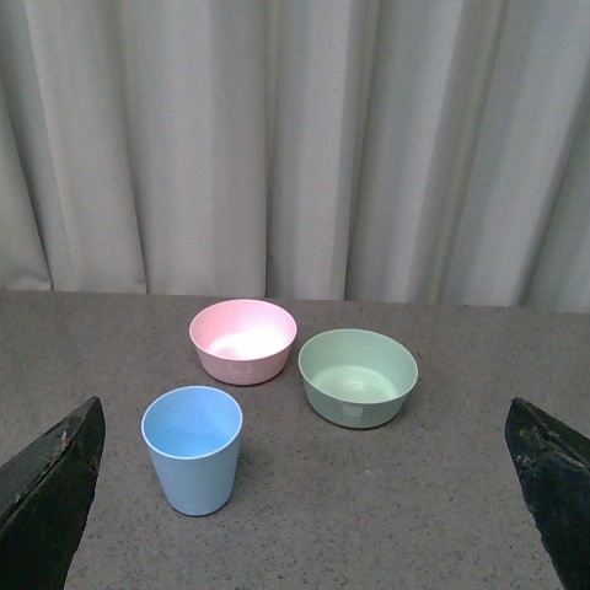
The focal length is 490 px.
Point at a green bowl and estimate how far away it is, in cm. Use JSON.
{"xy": [359, 374], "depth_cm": 54.5}
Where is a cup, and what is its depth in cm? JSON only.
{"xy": [193, 424], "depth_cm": 41.8}
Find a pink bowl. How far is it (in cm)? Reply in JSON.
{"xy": [242, 337], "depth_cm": 60.8}
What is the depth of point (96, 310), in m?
0.677
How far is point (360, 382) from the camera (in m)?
0.537
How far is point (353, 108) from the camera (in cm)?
56.5
